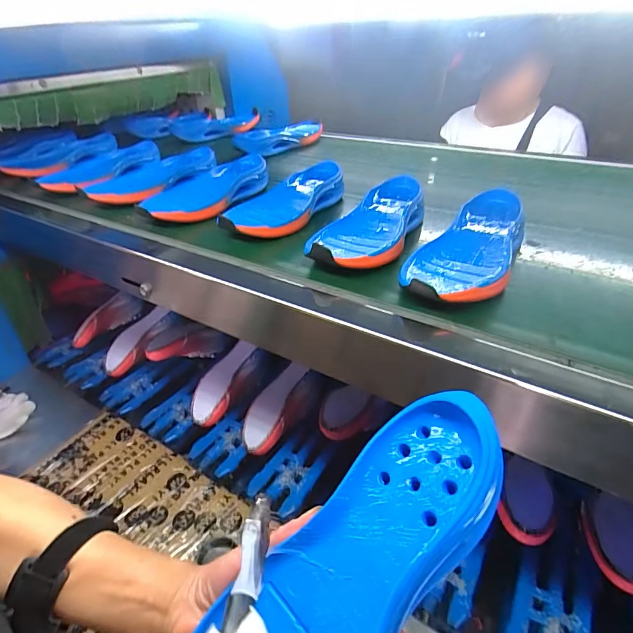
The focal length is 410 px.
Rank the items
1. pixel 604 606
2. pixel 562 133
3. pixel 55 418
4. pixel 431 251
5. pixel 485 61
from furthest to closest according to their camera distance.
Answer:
1. pixel 562 133
2. pixel 485 61
3. pixel 55 418
4. pixel 604 606
5. pixel 431 251

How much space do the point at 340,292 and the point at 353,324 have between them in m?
0.06

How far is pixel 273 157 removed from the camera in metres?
0.87

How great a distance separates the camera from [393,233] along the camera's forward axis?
19.51 inches

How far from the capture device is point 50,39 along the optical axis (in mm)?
751

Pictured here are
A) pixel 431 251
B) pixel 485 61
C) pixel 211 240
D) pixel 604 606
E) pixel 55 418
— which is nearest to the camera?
pixel 431 251

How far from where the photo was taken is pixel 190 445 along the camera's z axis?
785 millimetres

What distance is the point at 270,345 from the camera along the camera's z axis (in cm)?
46.1

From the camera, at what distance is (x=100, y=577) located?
291 mm

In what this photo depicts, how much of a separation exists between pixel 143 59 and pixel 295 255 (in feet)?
2.68

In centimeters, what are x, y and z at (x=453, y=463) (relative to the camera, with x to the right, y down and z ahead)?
(8.6, 9.3, 25.7)

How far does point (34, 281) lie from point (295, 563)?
0.98 meters

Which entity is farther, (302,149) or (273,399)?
(302,149)

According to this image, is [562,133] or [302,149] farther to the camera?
[562,133]

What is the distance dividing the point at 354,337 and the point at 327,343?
0.115 feet

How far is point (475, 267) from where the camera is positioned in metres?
0.43

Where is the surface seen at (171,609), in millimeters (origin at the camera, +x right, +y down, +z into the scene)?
(-100, 202, 281)

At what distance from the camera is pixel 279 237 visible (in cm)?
53.8

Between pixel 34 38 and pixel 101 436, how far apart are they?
72.3 cm

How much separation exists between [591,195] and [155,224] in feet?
2.16

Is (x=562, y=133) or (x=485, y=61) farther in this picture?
(x=562, y=133)

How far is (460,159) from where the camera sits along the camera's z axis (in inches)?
31.59

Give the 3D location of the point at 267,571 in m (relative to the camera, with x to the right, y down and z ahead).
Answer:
(-0.032, 0.165, 0.264)
